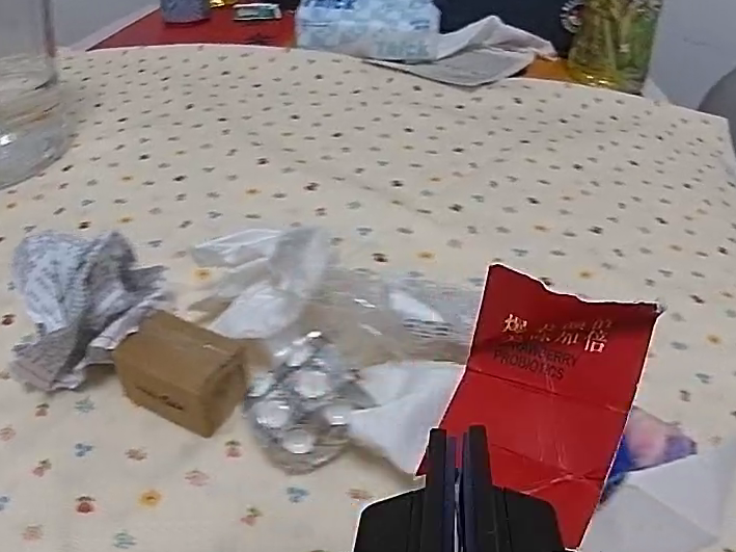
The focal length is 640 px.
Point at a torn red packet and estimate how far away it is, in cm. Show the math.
Pixel: (550, 390)
Opposite edges: (462, 377), (624, 429)
Span in pixels = sqrt((624 - 462)^2 + (429 - 377)^2) = 170 px
Physical span: about 4.6 cm
Distance = focal length * physical span / span in pixels = 640 * 4.6 / 170 = 17.3 cm
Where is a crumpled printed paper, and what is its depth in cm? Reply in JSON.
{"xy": [78, 296], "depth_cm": 22.0}
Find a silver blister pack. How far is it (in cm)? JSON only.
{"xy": [301, 416], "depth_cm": 21.2}
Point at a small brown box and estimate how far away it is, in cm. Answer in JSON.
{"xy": [182, 374], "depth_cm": 22.4}
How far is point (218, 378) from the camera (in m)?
0.229
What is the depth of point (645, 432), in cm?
23.6
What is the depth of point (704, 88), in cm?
107.1
